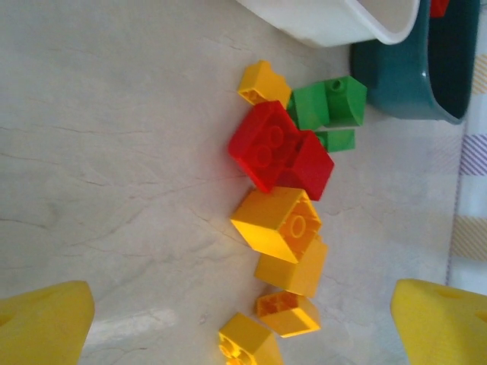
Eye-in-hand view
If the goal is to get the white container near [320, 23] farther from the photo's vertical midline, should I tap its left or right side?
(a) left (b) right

(a)

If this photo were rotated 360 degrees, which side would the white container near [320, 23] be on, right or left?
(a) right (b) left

(a)

